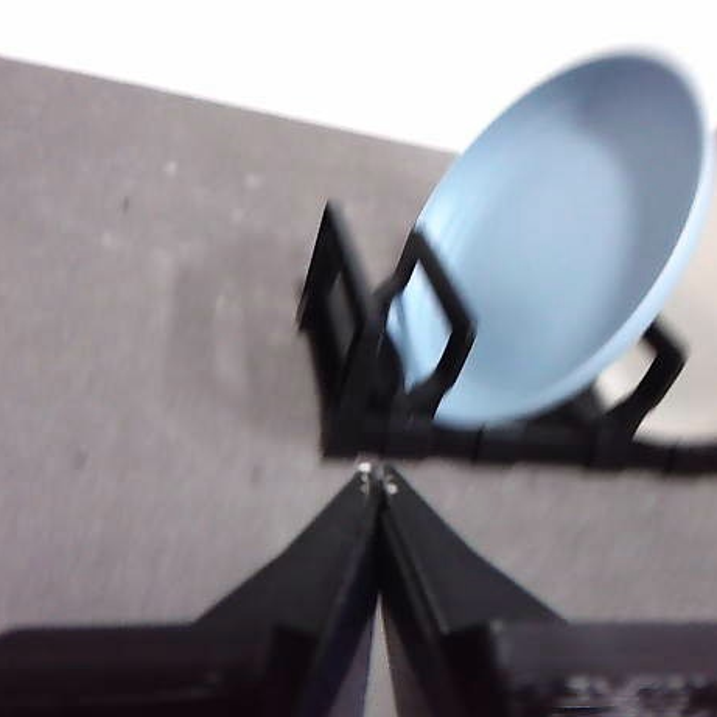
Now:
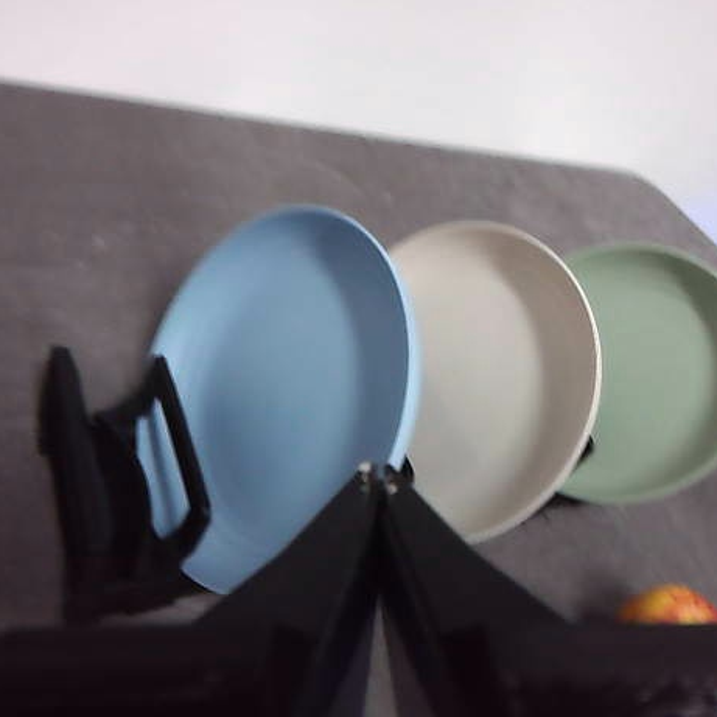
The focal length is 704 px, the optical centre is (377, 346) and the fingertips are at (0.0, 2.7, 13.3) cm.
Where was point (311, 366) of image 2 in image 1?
[573, 234]
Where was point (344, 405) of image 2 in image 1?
[606, 279]
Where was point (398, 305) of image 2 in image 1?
[698, 151]
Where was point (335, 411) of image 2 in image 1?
[594, 286]
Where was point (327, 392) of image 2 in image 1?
[586, 267]
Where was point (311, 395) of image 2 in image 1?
[568, 271]
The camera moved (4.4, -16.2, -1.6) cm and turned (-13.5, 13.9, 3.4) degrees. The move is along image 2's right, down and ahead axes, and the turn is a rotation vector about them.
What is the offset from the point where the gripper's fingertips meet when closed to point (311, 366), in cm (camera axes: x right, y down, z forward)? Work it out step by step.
In image 1: (573, 234)
Lens distortion: small
Without the rotation = (573, 234) rotated by (13.5, -13.9, -3.4) degrees = (392, 54)
Parallax in y = 54 - 366 = -312 px
Pixels from centre = 54 - 346 = -292 px
Depth = (focal length × move down - pixels from centre × move ahead) / parallax = (704 × (-16.2) - (-292) × (-1.6)) / (-312) = (-11404.8 - 467.2) / (-312) = -11872 / (-312) = 38.1 cm
Right of the camera = (x - centre x) × depth / focal length = (311 - 377) × 38.1 / 704 = -3.6 cm
Down from the camera = (y - centre y) × depth / focal length = (366 - 346) × 38.1 / 704 = 1.1 cm
From the fingertips = (right, down, depth) - fingertips = (-3.6, 1.1, 38.1) - (0.0, 2.7, 13.3) = (-3.6, -1.6, 24.8) cm
Between the fingers? no
